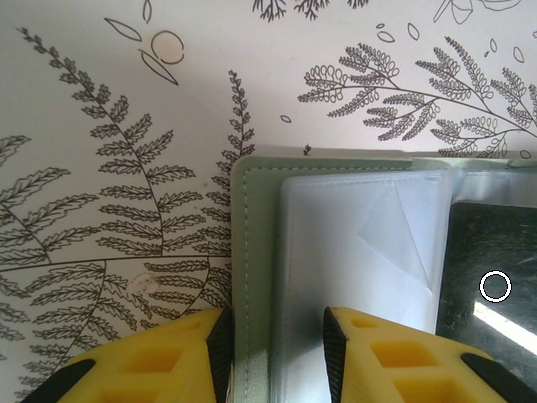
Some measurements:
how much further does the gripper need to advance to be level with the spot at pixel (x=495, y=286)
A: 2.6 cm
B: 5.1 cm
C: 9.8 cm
A

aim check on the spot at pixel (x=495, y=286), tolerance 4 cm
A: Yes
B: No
B

